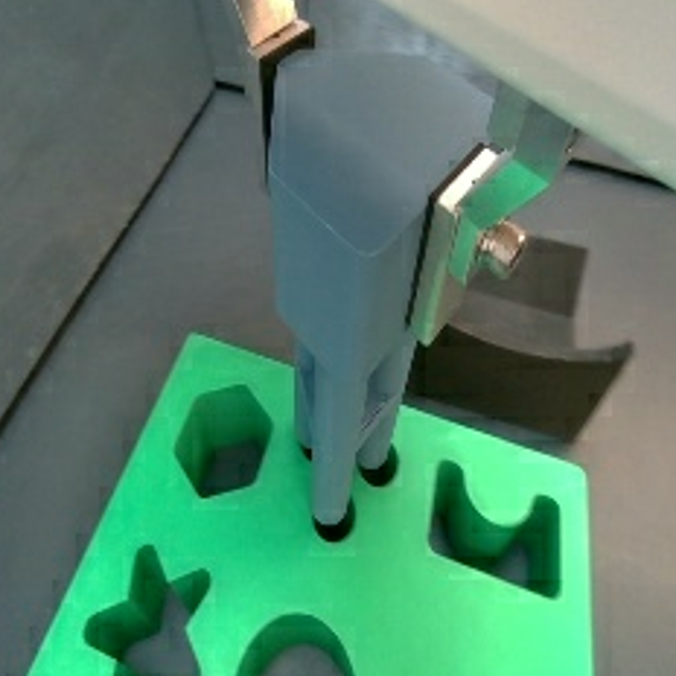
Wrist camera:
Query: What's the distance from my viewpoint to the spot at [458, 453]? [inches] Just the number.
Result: 9.4
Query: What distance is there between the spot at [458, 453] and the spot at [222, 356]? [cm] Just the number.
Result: 13.7
